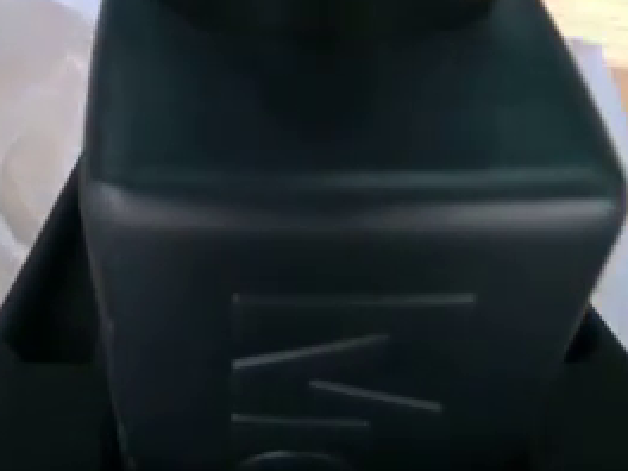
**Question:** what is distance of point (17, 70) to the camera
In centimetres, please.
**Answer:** around 22.3 centimetres

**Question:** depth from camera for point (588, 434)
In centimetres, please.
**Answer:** around 7.8 centimetres

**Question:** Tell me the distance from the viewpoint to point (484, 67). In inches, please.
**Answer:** around 2.4 inches

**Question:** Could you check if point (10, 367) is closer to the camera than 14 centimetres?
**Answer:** yes

